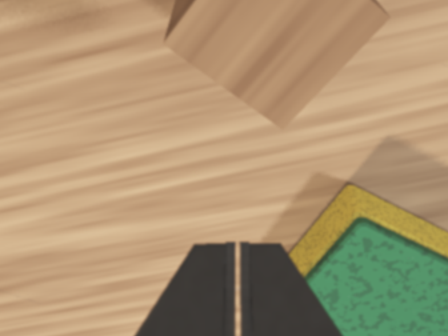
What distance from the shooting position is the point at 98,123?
220mm

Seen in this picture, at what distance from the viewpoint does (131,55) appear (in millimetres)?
204

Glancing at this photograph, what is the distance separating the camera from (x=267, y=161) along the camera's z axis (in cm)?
22.9

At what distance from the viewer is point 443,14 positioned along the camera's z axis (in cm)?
19.5

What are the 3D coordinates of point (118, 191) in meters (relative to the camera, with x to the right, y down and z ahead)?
(-0.046, 0.010, 0.238)

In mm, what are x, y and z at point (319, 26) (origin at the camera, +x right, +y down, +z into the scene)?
(26, -39, 151)

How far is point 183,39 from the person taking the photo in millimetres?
154

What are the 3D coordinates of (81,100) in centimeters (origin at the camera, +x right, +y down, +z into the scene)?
(-5.6, -2.6, 21.4)

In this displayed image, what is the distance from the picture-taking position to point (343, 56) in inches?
6.15

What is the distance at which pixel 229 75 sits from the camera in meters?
0.160

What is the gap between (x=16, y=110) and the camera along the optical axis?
0.711ft

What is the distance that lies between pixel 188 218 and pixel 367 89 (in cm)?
9.6

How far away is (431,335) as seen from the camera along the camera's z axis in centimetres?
24.5
